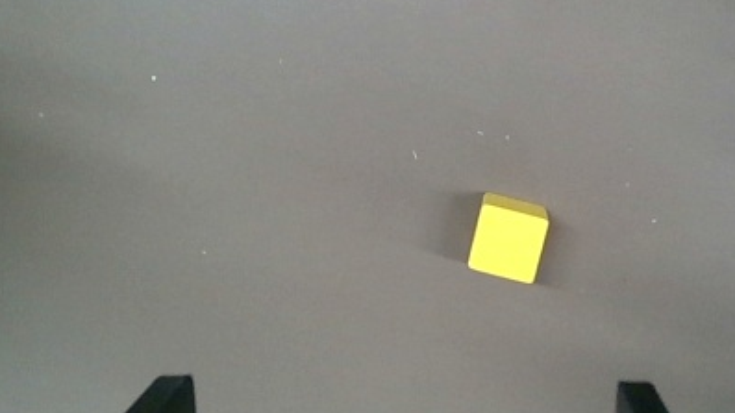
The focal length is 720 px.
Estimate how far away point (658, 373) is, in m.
0.568
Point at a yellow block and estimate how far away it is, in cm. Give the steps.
Location: (511, 226)
Opposite edges: (500, 275), (519, 200)
Span in the image = sqrt((519 - 500)^2 + (275 - 200)^2) = 77 px
Physical span ≈ 5.7 cm
Distance from the camera = focal length * physical span / span in the image = 720 * 5.7 / 77 = 53.3 cm
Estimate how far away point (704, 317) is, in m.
0.560
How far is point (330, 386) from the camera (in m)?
0.592
